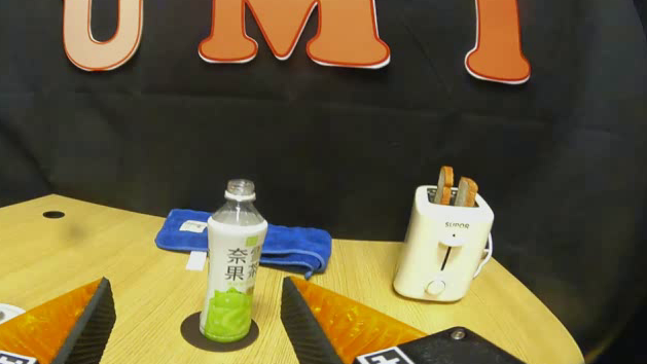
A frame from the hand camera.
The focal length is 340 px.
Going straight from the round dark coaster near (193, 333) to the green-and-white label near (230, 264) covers 0.130 metres.
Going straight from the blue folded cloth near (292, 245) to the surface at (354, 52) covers 0.372 metres.
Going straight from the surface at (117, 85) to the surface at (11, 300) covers 0.522 metres.
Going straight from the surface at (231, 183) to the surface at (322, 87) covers 0.316 metres.
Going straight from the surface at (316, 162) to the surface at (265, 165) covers 0.093 metres.
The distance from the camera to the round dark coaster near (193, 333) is 0.324 metres.
